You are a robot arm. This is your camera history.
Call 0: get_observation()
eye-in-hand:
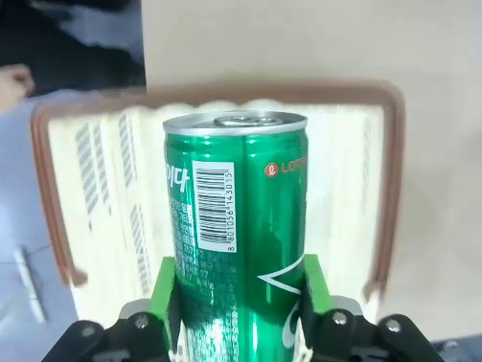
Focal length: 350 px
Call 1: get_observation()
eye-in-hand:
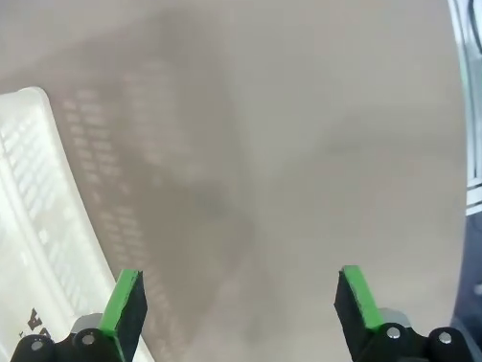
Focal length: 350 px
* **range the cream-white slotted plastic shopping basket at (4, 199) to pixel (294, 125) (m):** 0.224
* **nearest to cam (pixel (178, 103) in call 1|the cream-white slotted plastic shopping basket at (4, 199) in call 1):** cream-white slotted plastic shopping basket at (4, 199) in call 1
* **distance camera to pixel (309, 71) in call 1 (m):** 0.265
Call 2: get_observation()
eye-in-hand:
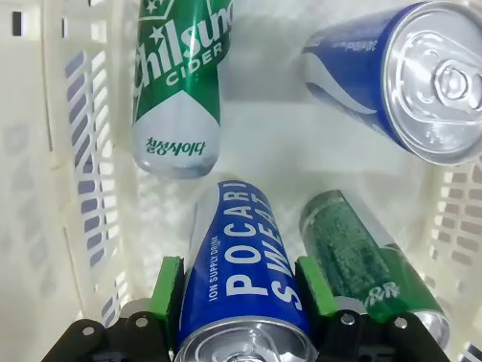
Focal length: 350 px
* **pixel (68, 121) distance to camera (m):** 0.150
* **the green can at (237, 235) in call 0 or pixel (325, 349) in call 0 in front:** pixel (325, 349) in call 0
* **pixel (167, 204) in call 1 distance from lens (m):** 0.299
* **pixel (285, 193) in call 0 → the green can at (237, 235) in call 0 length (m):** 0.020
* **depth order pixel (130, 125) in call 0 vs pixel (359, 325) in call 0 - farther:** pixel (130, 125) in call 0
